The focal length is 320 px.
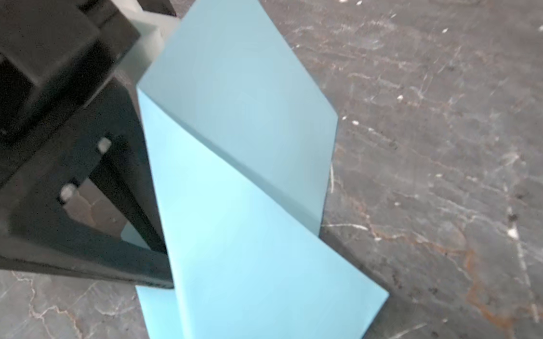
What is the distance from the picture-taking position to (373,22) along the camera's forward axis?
0.269 m

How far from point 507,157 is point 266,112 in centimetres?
12.3

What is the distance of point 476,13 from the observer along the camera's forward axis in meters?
0.263

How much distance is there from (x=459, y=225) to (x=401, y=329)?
55mm

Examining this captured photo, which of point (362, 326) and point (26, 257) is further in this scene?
point (362, 326)

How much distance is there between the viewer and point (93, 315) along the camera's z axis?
13.3 cm

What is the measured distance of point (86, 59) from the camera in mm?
93

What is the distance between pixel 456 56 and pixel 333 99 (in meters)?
0.088

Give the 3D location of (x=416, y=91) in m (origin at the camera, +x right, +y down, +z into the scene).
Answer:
(0.087, -0.044, 0.213)

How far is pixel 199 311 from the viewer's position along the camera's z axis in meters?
0.091

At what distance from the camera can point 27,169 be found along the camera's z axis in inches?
3.26

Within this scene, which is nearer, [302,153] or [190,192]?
[190,192]

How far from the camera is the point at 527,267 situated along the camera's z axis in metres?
0.139

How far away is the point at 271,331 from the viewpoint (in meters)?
0.102

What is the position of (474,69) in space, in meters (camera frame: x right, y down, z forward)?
(0.125, -0.057, 0.222)

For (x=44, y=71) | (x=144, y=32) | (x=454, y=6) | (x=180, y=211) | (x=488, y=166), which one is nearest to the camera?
(x=44, y=71)

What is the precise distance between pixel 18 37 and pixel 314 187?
128mm

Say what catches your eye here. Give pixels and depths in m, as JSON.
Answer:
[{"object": "blue paper", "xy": [246, 204], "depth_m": 0.115}]
